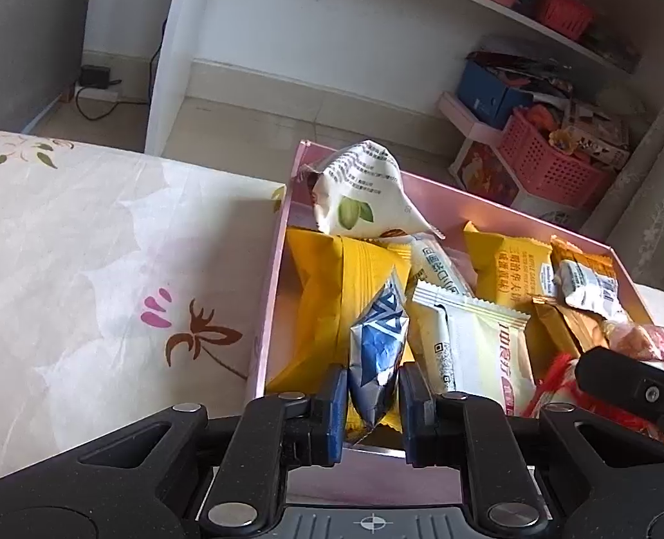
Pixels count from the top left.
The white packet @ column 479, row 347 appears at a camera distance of 19 centimeters.
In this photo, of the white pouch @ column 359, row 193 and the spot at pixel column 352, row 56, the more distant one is the spot at pixel column 352, row 56.
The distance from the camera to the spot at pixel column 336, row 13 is 97 centimeters.
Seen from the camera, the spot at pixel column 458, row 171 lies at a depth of 117 centimeters.
